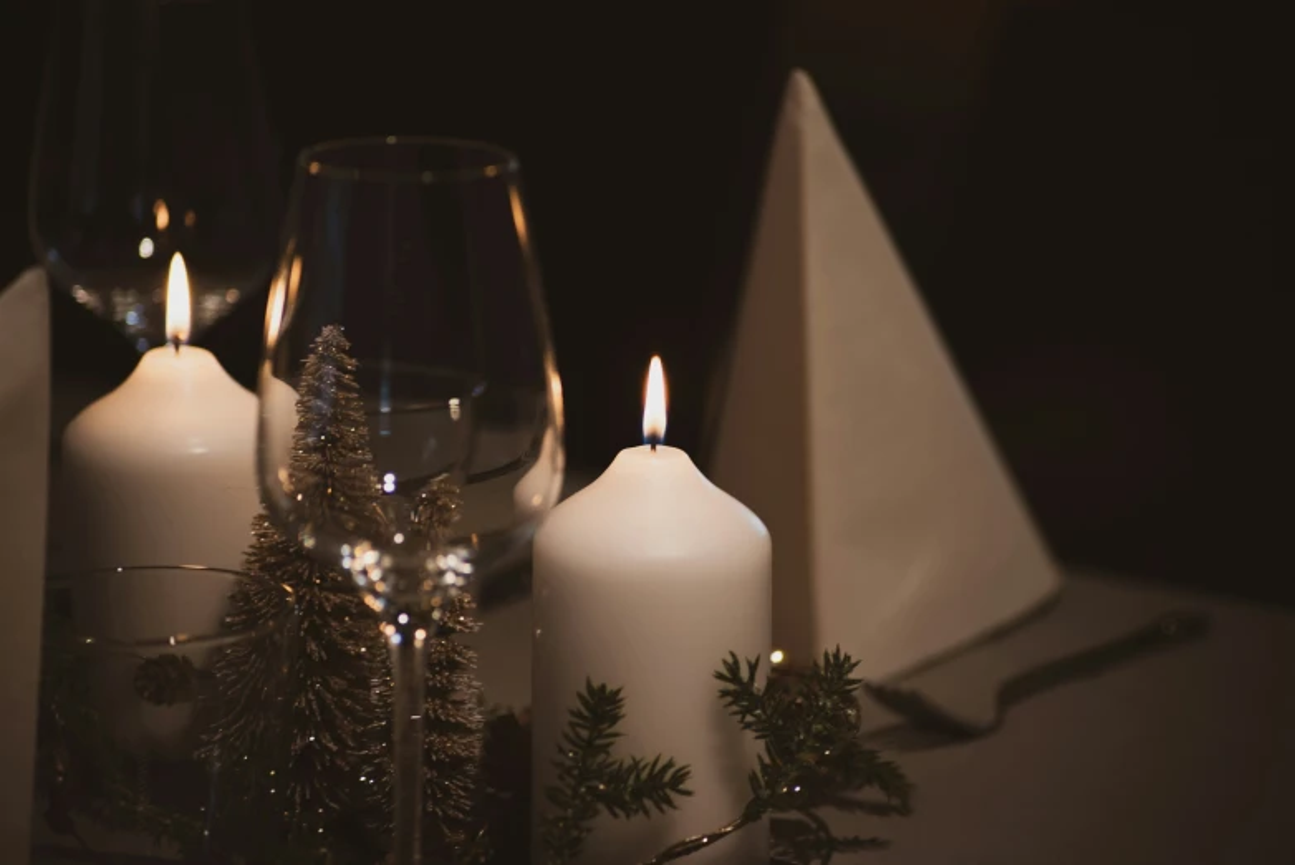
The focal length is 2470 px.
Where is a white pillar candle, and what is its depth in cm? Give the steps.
Pixel: (163, 473)
Endpoints: (136, 635), (182, 260)
Span in pixels = √((182 - 136)² + (635 - 260)²) = 378 px
Actual span ≈ 11.4 cm
Distance = focal length × actual span / span in pixels = 2470 × 11.4 / 378 = 74.5 cm
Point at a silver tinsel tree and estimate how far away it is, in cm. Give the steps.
Pixel: (333, 660)
Endpoints: (333, 327), (333, 859)
Span in pixels = 859 - 327 = 532 px
Actual span ≈ 14.7 cm
Distance = focal length × actual span / span in pixels = 2470 × 14.7 / 532 = 68.2 cm
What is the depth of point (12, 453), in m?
0.659
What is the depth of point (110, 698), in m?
0.632
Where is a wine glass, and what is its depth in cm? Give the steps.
Pixel: (408, 391)
Endpoints: (408, 138), (413, 859)
Span in pixels = √((413 - 408)² + (859 - 138)²) = 721 px
Actual span ≈ 17.8 cm
Distance = focal length × actual span / span in pixels = 2470 × 17.8 / 721 = 61.0 cm
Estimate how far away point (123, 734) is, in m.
0.633
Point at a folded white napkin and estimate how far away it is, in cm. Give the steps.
Pixel: (861, 430)
Endpoints: (792, 77), (926, 658)
Span in pixels = √((926 - 792)² + (658 - 77)²) = 596 px
Actual span ≈ 20.6 cm
Distance = focal length × actual span / span in pixels = 2470 × 20.6 / 596 = 85.4 cm
